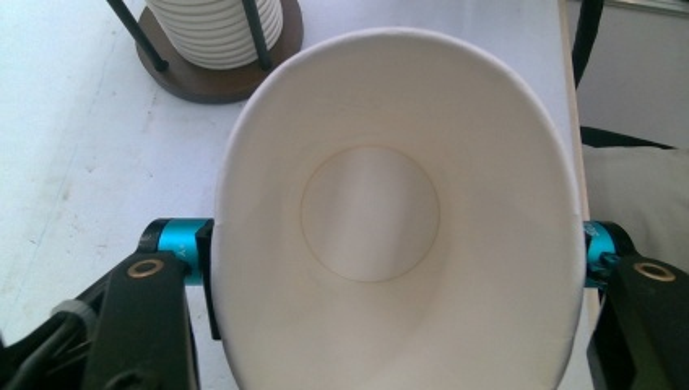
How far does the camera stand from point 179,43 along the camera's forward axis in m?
0.204

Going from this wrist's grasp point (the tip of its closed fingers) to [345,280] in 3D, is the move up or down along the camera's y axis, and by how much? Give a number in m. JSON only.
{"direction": "down", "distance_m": 0.022}

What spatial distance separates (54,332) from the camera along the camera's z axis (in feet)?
0.203

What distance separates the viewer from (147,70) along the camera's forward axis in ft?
0.759

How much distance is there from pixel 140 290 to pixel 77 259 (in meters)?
0.171

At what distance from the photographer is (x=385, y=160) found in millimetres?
120

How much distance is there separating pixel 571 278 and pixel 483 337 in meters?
0.025

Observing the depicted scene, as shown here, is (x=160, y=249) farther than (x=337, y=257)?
No

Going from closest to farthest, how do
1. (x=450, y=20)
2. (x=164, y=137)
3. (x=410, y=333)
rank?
(x=410, y=333) → (x=164, y=137) → (x=450, y=20)

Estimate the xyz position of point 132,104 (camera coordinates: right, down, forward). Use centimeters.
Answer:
(-13.5, -5.8, 22.3)

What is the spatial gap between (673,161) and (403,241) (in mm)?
384

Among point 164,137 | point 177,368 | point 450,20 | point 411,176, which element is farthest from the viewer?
point 450,20

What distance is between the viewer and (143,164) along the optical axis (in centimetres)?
21.0

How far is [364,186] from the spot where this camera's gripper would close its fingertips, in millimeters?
14

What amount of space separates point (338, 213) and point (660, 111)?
4.013 ft

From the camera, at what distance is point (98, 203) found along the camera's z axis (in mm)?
202

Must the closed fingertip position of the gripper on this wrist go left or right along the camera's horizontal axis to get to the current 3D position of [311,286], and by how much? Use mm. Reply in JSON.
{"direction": "left", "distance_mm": 19}

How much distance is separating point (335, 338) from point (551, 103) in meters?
0.211

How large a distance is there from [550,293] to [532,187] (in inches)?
0.89

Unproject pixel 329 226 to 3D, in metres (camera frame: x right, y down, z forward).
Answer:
(-0.005, 0.011, 0.123)

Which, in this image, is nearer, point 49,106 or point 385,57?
point 385,57

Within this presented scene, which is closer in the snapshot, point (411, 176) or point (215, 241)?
point (215, 241)

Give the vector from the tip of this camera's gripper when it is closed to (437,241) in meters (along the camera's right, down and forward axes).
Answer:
(0.021, 0.008, 0.002)

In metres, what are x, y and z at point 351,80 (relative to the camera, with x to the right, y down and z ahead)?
(0.002, -0.027, 0.083)

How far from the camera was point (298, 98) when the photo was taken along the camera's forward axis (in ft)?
0.266

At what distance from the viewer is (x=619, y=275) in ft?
0.216

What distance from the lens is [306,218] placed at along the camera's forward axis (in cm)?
12.1
